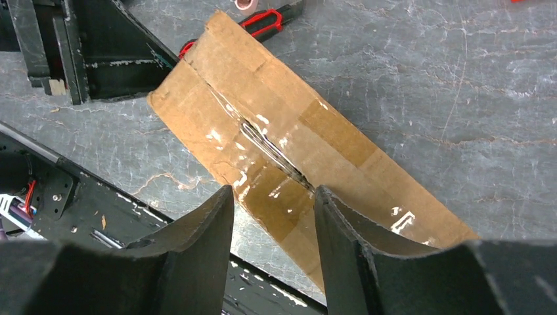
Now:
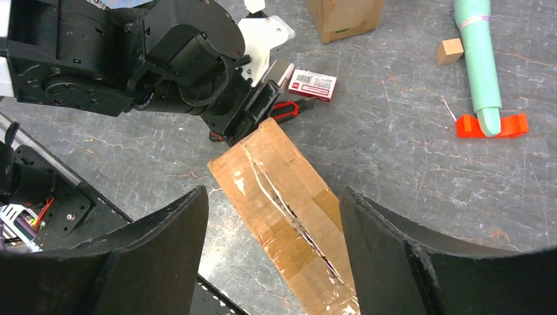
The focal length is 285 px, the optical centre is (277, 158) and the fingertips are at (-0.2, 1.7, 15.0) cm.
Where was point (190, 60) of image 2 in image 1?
out of view
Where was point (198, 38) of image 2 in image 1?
out of view
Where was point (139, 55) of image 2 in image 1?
out of view
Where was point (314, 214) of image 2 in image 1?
[304, 141]
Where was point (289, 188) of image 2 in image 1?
[262, 110]
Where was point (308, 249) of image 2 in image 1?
[303, 193]
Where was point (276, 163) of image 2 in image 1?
[238, 77]
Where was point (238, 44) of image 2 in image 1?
out of view
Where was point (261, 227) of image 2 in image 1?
[231, 174]
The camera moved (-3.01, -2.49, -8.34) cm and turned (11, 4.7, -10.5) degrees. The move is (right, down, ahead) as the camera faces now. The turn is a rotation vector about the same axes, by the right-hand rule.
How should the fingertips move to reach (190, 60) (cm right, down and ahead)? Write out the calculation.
Match in image 1: out of view, so can't triangulate
Depth by eye ~ 22.7 cm
Right of the camera = (x - centre x) * depth / focal length = (190 - 277) * 22.7 / 285 = -6.9 cm
Down from the camera = (y - centre y) * depth / focal length = (60 - 158) * 22.7 / 285 = -7.8 cm
From the fingertips = (right, down, depth) - fingertips = (-6.9, -7.8, 22.7) - (-0.2, 1.7, 15.0) = (-6.7, -9.5, 7.7) cm
Between the fingers? no
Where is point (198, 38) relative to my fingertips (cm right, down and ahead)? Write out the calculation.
Match in image 1: out of view, so can't triangulate
Depth by eye ~ 21.3 cm
Right of the camera = (x - centre x) * depth / focal length = (198 - 277) * 21.3 / 285 = -5.9 cm
Down from the camera = (y - centre y) * depth / focal length = (38 - 158) * 21.3 / 285 = -9.0 cm
From the fingertips = (right, down, depth) - fingertips = (-5.9, -9.0, 21.3) - (-0.2, 1.7, 15.0) = (-5.7, -10.7, 6.3) cm
Between the fingers? no
